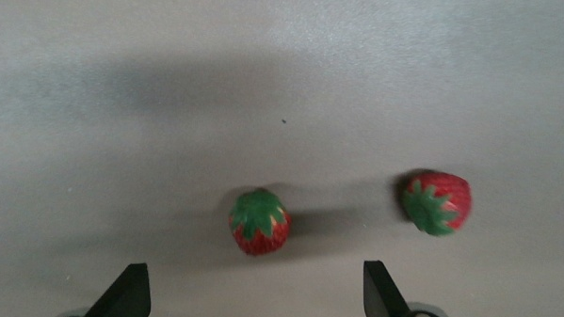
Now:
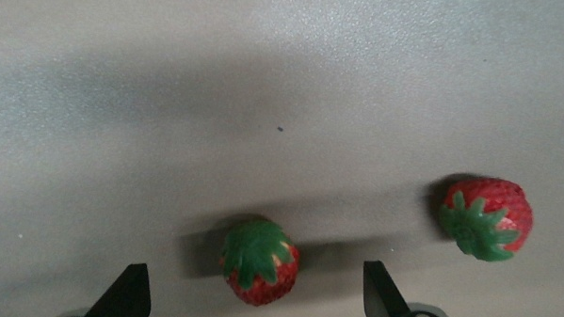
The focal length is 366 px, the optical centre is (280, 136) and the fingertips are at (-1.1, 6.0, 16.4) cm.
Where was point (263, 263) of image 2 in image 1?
[263, 221]
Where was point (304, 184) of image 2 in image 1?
[299, 167]
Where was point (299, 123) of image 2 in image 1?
[299, 118]
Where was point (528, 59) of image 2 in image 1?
[481, 83]
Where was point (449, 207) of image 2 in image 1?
[409, 192]
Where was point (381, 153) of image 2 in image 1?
[361, 147]
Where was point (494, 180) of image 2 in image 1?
[445, 174]
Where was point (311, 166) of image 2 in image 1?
[305, 153]
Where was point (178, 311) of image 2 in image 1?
[189, 263]
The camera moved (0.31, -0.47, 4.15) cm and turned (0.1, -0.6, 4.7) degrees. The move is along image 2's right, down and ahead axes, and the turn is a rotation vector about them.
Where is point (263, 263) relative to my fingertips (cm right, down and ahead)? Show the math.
Same point in image 1: (263, 221)
Lens distortion: small
With the camera's turn undone = (263, 221) rotated by (-0.1, 0.6, -4.7) degrees = (274, 223)
Shift in y = 223 - 263 = -40 px
Pixels from centre = 223 - 136 = 87 px
Depth = (focal length × move down - pixels from centre × move ahead) / shift = (366 × (-0.47) - 87 × 4.15) / (-40) = (-172.02 - 361.05) / (-40) = -533.07 / (-40) = 13.3 cm
Right of the camera = (x - centre x) × depth / focal length = (263 - 280) × 13.3 / 366 = -0.6 cm
Down from the camera = (y - centre y) × depth / focal length = (263 - 136) × 13.3 / 366 = 4.6 cm
From the fingertips = (right, down, depth) - fingertips = (-0.6, 4.6, 13.3) - (-1.1, 6.0, 16.4) = (0.5, -1.4, -3.1) cm
Between the fingers? maybe
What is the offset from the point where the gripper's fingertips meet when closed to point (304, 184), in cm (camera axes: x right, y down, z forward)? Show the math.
Same point in image 1: (299, 167)
Lens distortion: small
With the camera's turn undone = (299, 167) rotated by (-0.1, 0.6, -4.7) degrees = (305, 166)
Shift in y = 166 - 184 = -18 px
Pixels from centre = 166 - 136 = 30 px
Depth = (focal length × move down - pixels from centre × move ahead) / shift = (366 × (-0.47) - 30 × 4.15) / (-18) = (-172.02 - 124.5) / (-18) = -296.52 / (-18) = 16.5 cm
Right of the camera = (x - centre x) × depth / focal length = (304 - 280) × 16.5 / 366 = 1.1 cm
Down from the camera = (y - centre y) × depth / focal length = (184 - 136) × 16.5 / 366 = 2.2 cm
From the fingertips = (right, down, depth) - fingertips = (1.1, 2.2, 16.5) - (-1.1, 6.0, 16.4) = (2.2, -3.8, 0.1) cm
Between the fingers? no
